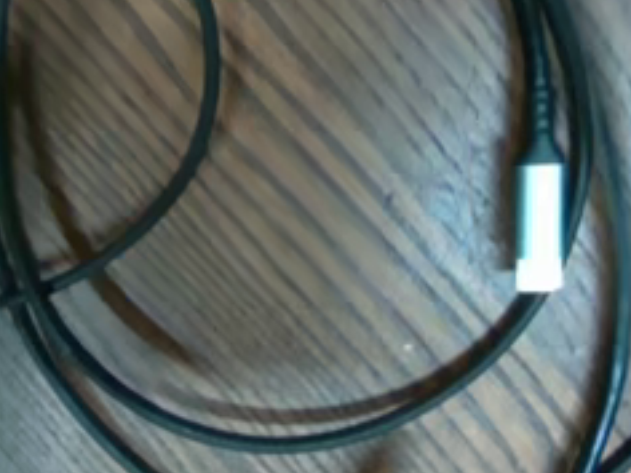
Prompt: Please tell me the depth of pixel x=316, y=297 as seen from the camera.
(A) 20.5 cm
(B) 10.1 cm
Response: A

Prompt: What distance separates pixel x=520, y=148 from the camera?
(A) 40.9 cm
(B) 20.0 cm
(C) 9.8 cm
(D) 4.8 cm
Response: B

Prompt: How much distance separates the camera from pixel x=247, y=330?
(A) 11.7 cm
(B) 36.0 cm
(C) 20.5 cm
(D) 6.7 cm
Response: C

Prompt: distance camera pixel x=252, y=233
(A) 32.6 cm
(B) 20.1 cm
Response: B

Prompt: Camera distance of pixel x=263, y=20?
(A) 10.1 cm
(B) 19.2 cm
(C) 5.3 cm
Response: B

